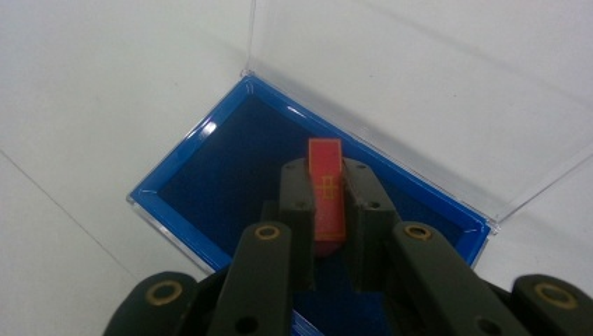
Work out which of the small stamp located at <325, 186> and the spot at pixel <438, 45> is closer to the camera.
The small stamp located at <325, 186>
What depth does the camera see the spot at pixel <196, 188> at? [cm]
13.5 cm
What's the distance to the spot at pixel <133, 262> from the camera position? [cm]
13.9 cm
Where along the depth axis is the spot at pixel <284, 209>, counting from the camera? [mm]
77 mm
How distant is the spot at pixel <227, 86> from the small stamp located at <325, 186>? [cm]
10.8 cm
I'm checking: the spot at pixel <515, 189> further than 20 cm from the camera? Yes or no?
No
